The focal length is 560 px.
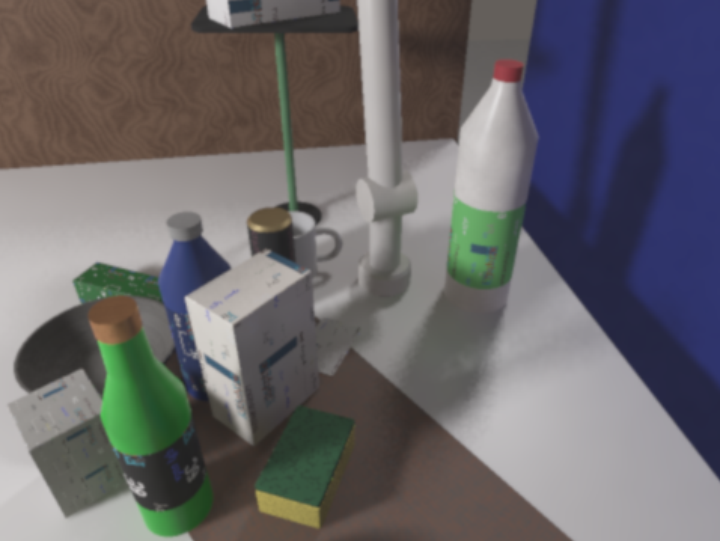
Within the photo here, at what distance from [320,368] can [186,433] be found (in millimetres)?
222

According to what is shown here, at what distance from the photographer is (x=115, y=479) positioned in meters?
0.533

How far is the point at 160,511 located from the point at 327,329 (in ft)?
0.945

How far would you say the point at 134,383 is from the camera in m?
0.406

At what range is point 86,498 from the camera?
0.520 meters

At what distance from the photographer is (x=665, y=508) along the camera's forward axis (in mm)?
507

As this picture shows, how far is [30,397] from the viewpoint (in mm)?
502

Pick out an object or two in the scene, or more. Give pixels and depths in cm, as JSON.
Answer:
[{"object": "bottle", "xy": [490, 193], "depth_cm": 62.3}, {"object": "box", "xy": [256, 342], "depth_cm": 50.9}]

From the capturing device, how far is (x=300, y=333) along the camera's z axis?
559mm

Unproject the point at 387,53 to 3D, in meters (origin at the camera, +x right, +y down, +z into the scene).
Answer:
(0.031, -0.236, 0.600)

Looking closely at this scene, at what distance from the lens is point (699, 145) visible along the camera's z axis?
69.2 centimetres

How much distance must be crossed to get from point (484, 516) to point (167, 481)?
0.274 metres

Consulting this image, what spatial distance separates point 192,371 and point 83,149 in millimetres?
663

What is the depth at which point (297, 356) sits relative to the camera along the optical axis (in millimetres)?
570

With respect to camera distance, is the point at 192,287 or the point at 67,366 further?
the point at 67,366

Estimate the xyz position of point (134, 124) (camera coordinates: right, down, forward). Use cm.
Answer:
(-41.2, -26.9, 104.9)
